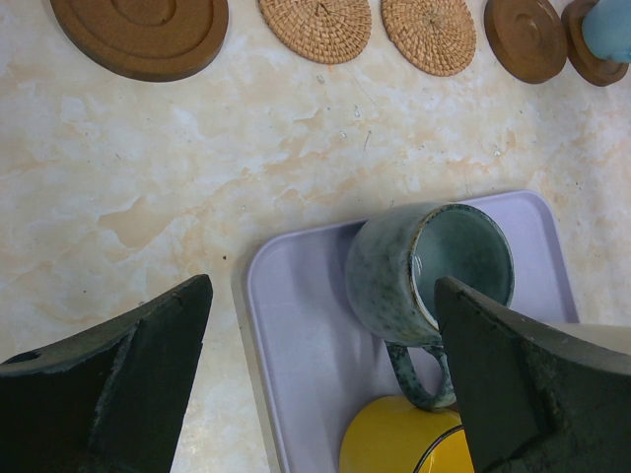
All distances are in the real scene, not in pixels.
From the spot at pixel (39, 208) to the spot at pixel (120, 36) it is 0.118 m.
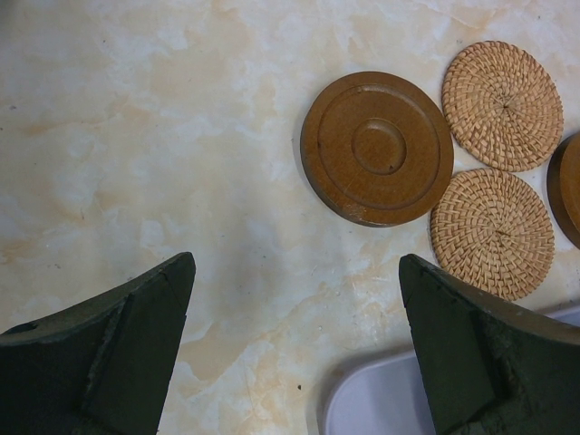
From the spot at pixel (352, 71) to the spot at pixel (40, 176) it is 0.214 m.
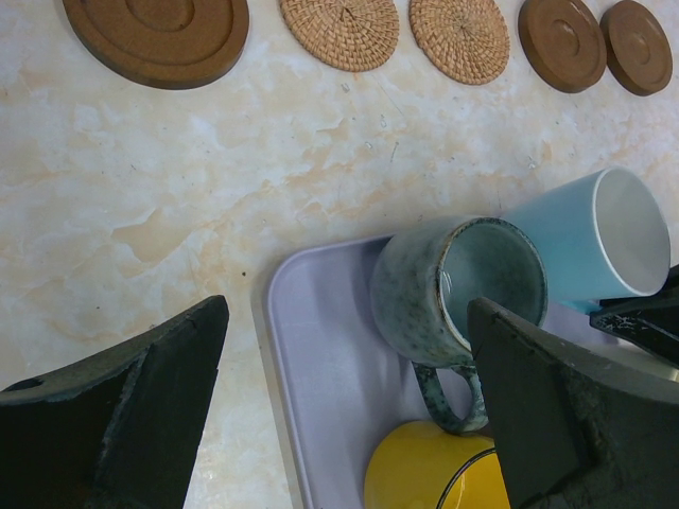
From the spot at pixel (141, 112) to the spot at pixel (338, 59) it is 0.145 m.
